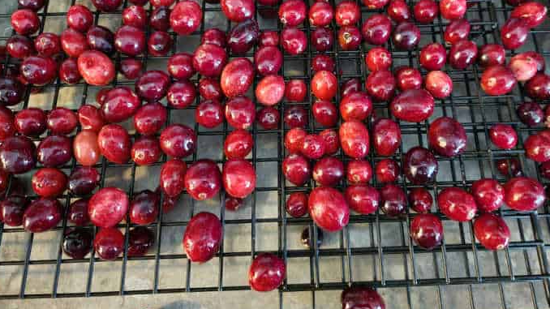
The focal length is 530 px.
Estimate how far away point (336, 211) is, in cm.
21.8
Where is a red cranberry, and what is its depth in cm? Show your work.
Pixel: (202, 237)
Endpoints: (195, 261), (208, 212)
Size in the image = √((208 − 195)² + (261 − 212)²) = 51 px
Actual size ≈ 2.1 cm
Depth = focal length × actual size / size in the image = 530 × 2.1 / 51 = 21.8 cm
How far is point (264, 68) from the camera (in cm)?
24.3
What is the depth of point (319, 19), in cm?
25.2
